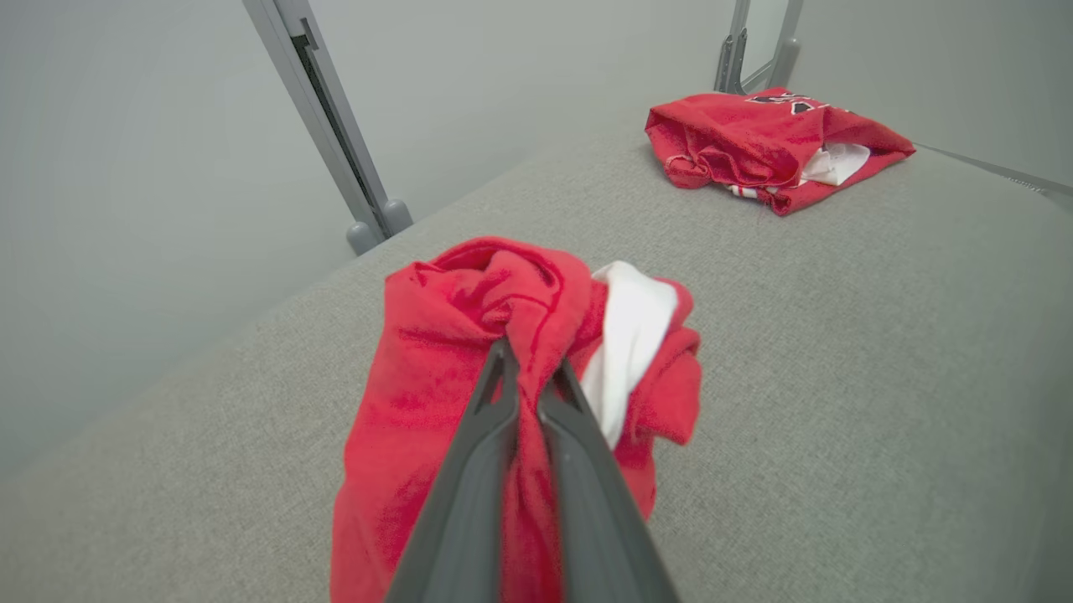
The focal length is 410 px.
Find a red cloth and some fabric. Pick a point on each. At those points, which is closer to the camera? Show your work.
Red cloth: pixel (728, 139), depth ≈ 35.3 cm
Fabric: pixel (858, 484), depth ≈ 21.1 cm
Depths: 21.1 < 35.3
Closer: fabric
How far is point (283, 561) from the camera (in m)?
0.210
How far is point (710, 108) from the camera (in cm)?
39.2
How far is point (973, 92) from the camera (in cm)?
73.4
